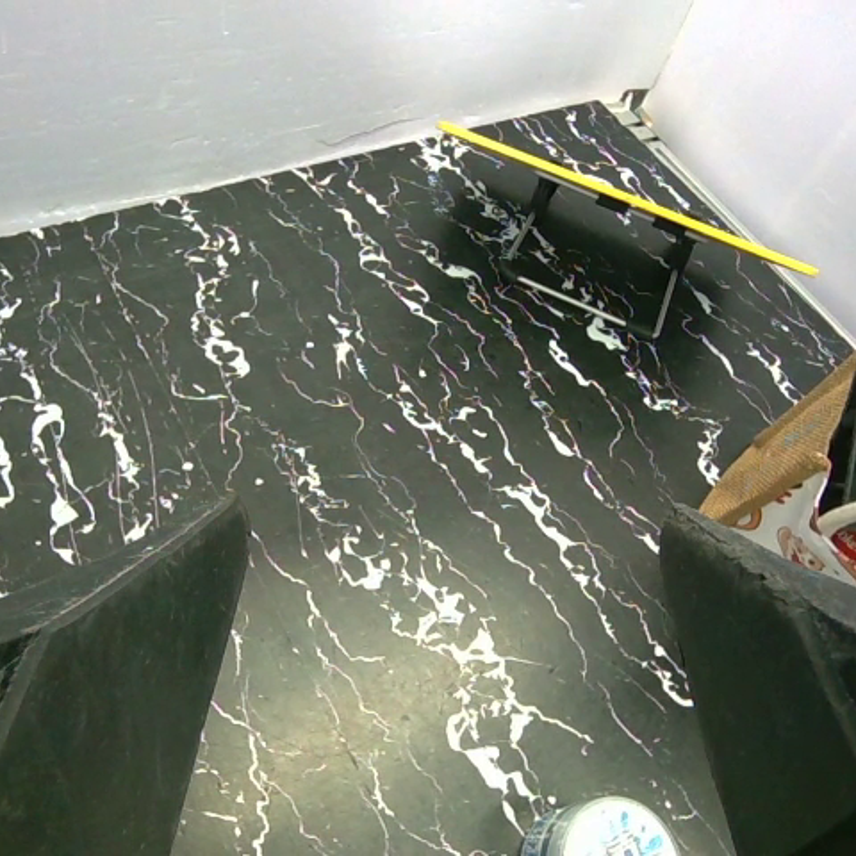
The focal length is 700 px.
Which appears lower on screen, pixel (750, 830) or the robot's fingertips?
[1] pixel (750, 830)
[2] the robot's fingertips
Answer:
[1] pixel (750, 830)
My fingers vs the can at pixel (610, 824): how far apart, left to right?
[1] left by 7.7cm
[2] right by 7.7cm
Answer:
[2] right by 7.7cm
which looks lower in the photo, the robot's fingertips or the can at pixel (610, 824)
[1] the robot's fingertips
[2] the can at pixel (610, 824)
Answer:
[2] the can at pixel (610, 824)
